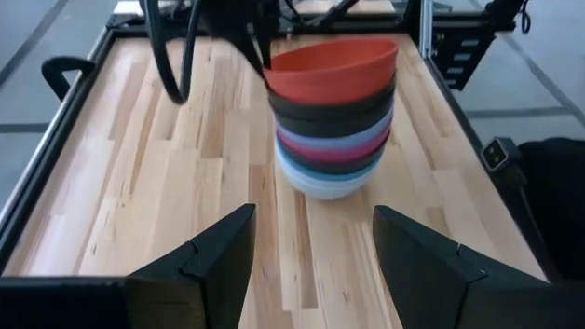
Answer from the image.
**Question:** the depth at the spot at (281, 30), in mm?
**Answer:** Approximately 732 millimetres

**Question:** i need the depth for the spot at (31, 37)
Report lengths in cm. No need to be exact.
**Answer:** Approximately 222 centimetres

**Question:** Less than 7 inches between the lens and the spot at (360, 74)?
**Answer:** No

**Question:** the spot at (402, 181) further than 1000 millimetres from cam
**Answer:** No

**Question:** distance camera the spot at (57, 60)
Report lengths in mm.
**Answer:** Approximately 585 millimetres

